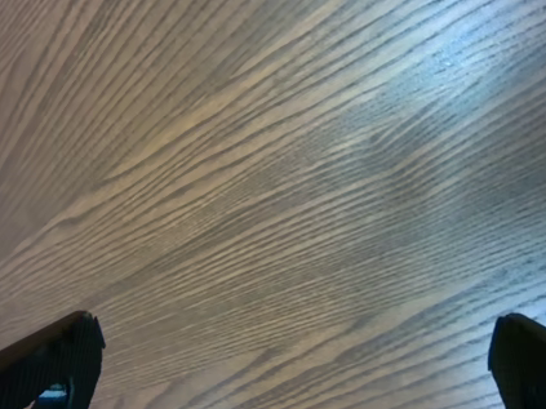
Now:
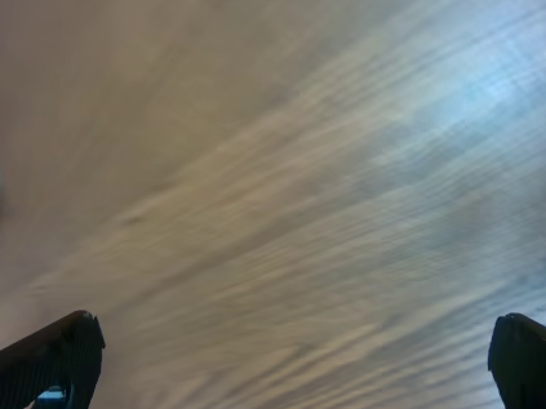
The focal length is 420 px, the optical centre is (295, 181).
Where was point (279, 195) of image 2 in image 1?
[231, 189]
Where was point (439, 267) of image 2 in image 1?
[412, 264]
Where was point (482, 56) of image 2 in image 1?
[455, 24]
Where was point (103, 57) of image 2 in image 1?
[16, 33]
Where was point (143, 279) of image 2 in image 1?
[89, 284]
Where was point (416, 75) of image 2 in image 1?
[380, 48]
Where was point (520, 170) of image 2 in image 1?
[500, 156]
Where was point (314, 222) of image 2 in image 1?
[272, 218]
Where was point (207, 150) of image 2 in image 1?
[146, 140]
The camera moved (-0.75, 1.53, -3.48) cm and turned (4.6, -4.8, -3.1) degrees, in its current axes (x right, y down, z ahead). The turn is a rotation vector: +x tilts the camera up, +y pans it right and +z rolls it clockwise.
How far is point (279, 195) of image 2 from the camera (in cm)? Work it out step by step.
Same point in image 1: (231, 189)
Lens distortion: small
Corrected for the turn = (231, 189) rotated by (-4.6, 4.8, 3.1) degrees = (265, 220)
Shift in y = 220 - 195 = 25 px
Pixels from centre = 220 - 181 = 39 px
Depth = (focal length · move down - pixels from centre · move ahead) / shift = (420 · 1.53 - 39 · (-3.48)) / 25 = (642.6 - (-135.72)) / 25 = 778.32 / 25 = 31.1 cm
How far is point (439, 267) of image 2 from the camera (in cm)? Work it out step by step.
Same point in image 1: (412, 264)
Lens distortion: small
Corrected for the turn = (412, 264) rotated by (-4.6, 4.8, 3.1) degrees = (448, 310)
Shift in y = 310 - 267 = 43 px
Pixels from centre = 310 - 181 = 129 px
Depth = (focal length · move down - pixels from centre · move ahead) / shift = (420 · 1.53 - 129 · (-3.48)) / 43 = (642.6 - (-448.92)) / 43 = 1091.52 / 43 = 25.4 cm
